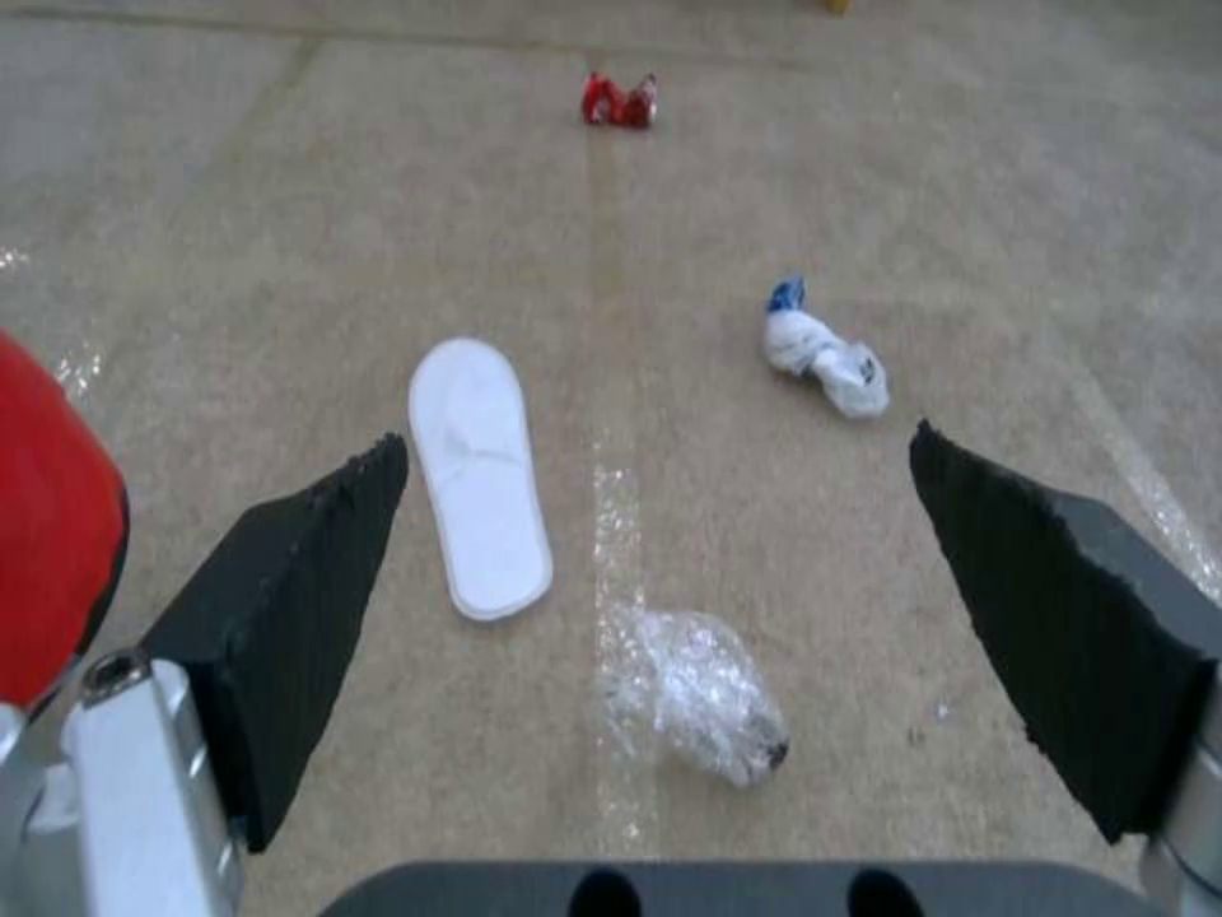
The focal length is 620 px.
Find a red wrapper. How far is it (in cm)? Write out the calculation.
Position in the image: (619, 99)
Opposite edges: (582, 99), (656, 103)
Size in pixels = sqrt((656 - 582)**2 + (103 - 99)**2) = 74 px
Actual size ~ 12.0 cm
Depth = focal length * actual size / size in pixels = 620 * 12.0 / 74 = 100.5 cm
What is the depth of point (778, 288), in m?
0.731
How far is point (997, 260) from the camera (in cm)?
85.9
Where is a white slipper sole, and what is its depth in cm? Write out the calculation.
Position in the image: (481, 473)
Opposite edges: (452, 339), (507, 615)
Size in pixels = sqrt((507 - 452)**2 + (615 - 339)**2) = 281 px
Actual size ~ 27.7 cm
Depth = focal length * actual size / size in pixels = 620 * 27.7 / 281 = 61.1 cm
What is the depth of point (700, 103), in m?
1.103
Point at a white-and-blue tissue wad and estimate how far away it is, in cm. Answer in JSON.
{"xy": [821, 357], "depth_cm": 64.4}
